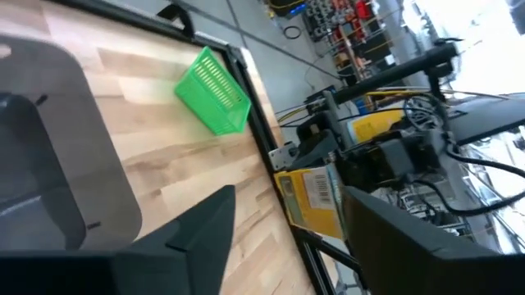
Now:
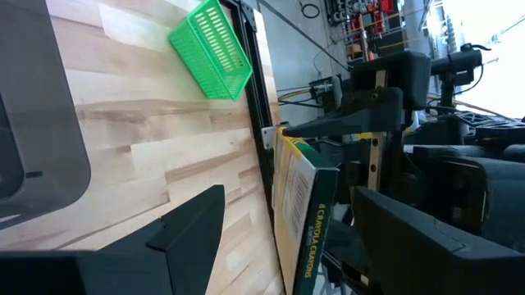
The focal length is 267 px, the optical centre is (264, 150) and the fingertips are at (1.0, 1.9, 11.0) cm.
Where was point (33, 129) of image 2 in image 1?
[89, 188]
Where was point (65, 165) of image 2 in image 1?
[120, 212]
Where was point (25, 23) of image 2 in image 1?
[76, 106]
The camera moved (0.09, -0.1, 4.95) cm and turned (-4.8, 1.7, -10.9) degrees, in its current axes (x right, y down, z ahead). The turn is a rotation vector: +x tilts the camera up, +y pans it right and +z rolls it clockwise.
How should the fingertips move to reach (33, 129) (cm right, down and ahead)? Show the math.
Match in image 1: (89, 188)
Lens distortion: small
Without the rotation = (89, 188) rotated by (4.8, -1.7, 10.9) degrees = (76, 131)
Shift in x = 76 - 33 = 43 px
Pixels from centre = 76 - 264 = -188 px
Depth = (focal length * move right - pixels from centre * move ahead) / shift = (267 * 0.09 - (-188) * 4.95) / 43 = (24.03 - (-930.6)) / 43 = 954.63 / 43 = 22.2 cm
Right of the camera: about -19.6 cm
Down from the camera: about -1.8 cm
From the fingertips = (right, down, depth) - fingertips = (-19.6, -1.8, 22.2) - (1.0, 1.9, 11.0) = (-20.6, -3.7, 11.2) cm
Would closing now pinch that exact spot? no
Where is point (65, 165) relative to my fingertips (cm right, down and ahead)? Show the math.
Match in image 1: (120, 212)
Lens distortion: small
Without the rotation = (120, 212) rotated by (4.8, -1.7, 10.9) degrees = (104, 161)
Shift in x = 104 - 65 = 39 px
Pixels from centre = 104 - 264 = -160 px
Depth = (focal length * move right - pixels from centre * move ahead) / shift = (267 * 0.09 - (-160) * 4.95) / 39 = (24.03 - (-792)) / 39 = 816.03 / 39 = 20.9 cm
Right of the camera: about -15.9 cm
Down from the camera: about 1.2 cm
From the fingertips = (right, down, depth) - fingertips = (-15.9, 1.2, 20.9) - (1.0, 1.9, 11.0) = (-16.9, -0.7, 9.9) cm
Would closing now pinch that exact spot? no
